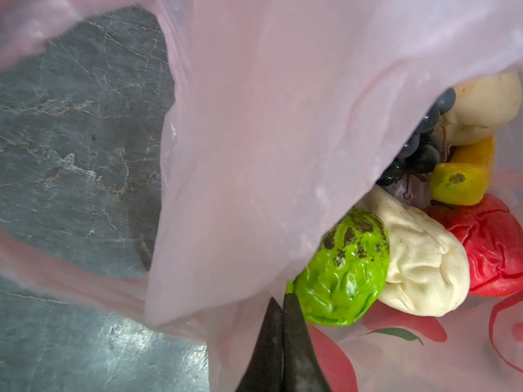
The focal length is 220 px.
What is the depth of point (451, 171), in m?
0.141
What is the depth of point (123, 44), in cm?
14.3
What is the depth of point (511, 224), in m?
0.152
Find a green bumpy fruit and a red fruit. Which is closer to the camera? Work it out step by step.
Green bumpy fruit: at (337, 287), depth ≈ 10.0 cm
Red fruit: at (483, 225), depth ≈ 15.1 cm
Compare the depths: 10.0 < 15.1
Closer to the camera: green bumpy fruit
